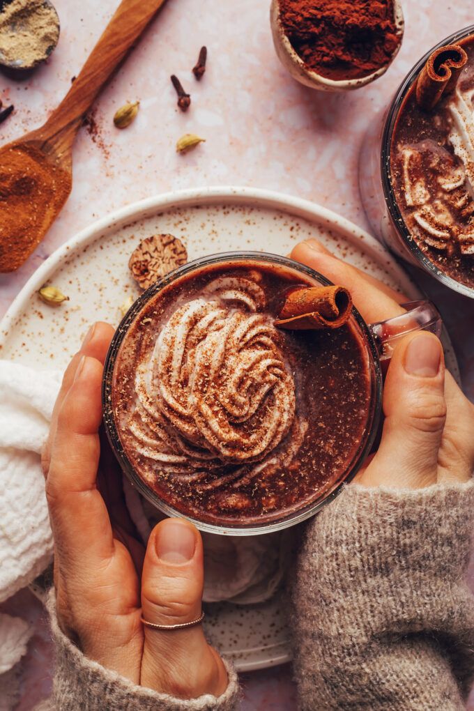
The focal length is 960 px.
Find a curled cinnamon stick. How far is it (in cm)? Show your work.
Position in the image: (315, 308)
Edges: (278, 315), (352, 302)
Span in pixels = √((352 - 278)² + (315 - 302)²) = 75 px
Actual span ≈ 2.3 cm
Distance = focal length × actual span / span in pixels = 960 × 2.3 / 75 = 29.4 cm
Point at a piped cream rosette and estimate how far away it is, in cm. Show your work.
Position in the image: (217, 391)
Edges: (206, 487), (231, 278)
Span in pixels = √((231 - 206)² + (487 - 278)²) = 210 px
Actual span ≈ 6.6 cm
Distance = focal length × actual span / span in pixels = 960 × 6.6 / 210 = 30.2 cm
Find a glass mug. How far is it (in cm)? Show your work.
Position in the image: (364, 331)
Edges: (108, 436), (440, 323)
Span in pixels = √((440 - 108)² + (436 - 323)²) = 351 px
Actual span ≈ 11.5 cm
Distance = focal length × actual span / span in pixels = 960 × 11.5 / 351 = 31.5 cm
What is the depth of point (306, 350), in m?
0.31
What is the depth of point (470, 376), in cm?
38.4
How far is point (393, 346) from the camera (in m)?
0.33
